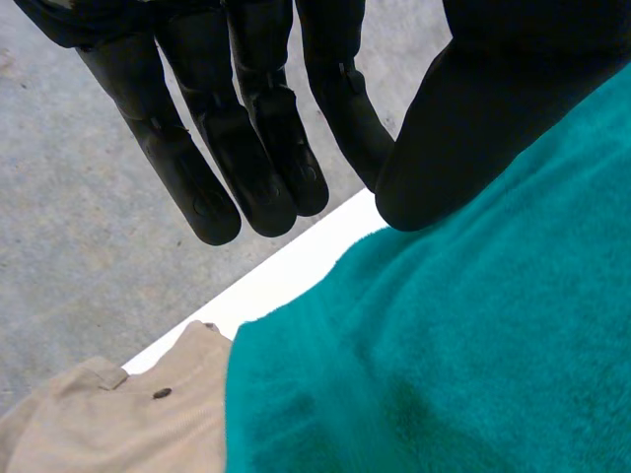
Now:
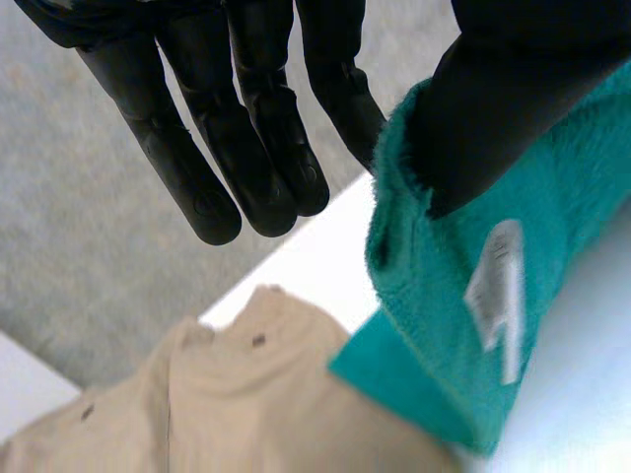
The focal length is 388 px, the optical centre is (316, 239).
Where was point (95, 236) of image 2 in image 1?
[10, 250]
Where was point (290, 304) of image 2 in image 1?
[216, 347]
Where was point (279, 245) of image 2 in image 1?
[237, 279]
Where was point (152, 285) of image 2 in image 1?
[76, 314]
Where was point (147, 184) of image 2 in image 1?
[83, 195]
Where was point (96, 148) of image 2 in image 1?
[24, 148]
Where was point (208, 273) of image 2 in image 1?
[148, 305]
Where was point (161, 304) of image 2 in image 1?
[85, 338]
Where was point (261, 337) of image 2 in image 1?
[169, 388]
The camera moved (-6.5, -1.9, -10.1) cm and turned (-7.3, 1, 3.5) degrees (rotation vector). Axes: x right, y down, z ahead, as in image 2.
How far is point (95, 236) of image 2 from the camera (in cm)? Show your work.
Same point in image 1: (10, 250)
Lens distortion: small
Without the rotation = (10, 250) rotated by (7.3, -1, -3.5) degrees = (-2, 219)
Shift in x = -2 - 95 = -97 px
Pixels from centre = -2 - 316 = -318 px
Depth = (focal length · move right - pixels from centre · move ahead) / shift = (388 · (-6.5) - (-318) · (-10.1)) / (-97) = (-2522 - 3211.8) / (-97) = -5733.8 / (-97) = 59.1 cm
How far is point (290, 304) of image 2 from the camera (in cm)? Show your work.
Same point in image 1: (216, 347)
Lens distortion: small
Without the rotation = (216, 347) rotated by (7.3, -1, -3.5) degrees = (217, 302)
Shift in x = 217 - 290 = -73 px
Pixels from centre = 217 - 316 = -99 px
Depth = (focal length · move right - pixels from centre · move ahead) / shift = (388 · (-6.5) - (-99) · (-10.1)) / (-73) = (-2522 - 999.9) / (-73) = -3521.9 / (-73) = 48.2 cm
